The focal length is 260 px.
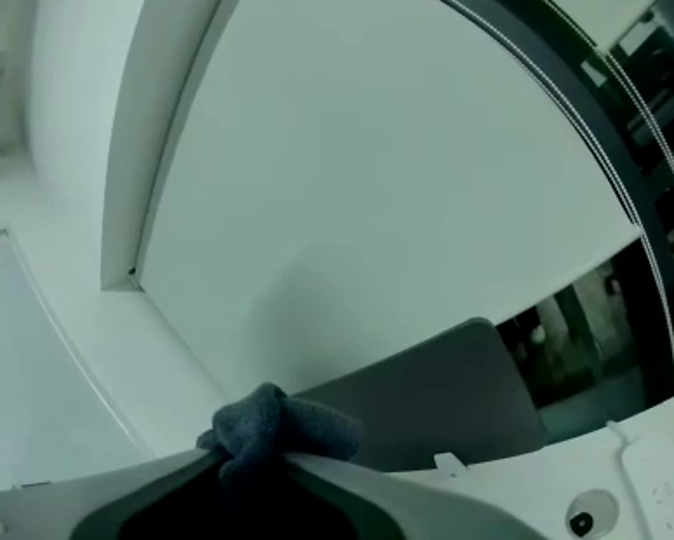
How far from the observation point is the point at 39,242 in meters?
0.608

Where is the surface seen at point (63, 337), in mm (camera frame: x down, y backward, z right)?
(191, -541, -894)

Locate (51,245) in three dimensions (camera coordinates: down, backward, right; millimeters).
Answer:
(-160, -638, -1068)

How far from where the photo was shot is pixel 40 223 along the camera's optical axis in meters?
0.639

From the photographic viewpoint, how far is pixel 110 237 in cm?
60.6

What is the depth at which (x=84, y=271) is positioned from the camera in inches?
27.04

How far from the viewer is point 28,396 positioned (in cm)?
37.2

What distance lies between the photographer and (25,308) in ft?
1.581

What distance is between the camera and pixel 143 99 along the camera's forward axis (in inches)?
16.59

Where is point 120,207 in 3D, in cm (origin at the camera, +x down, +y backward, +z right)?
(-20.6, -57.1, -57.8)

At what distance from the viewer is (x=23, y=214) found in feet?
1.953

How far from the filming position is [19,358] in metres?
0.402
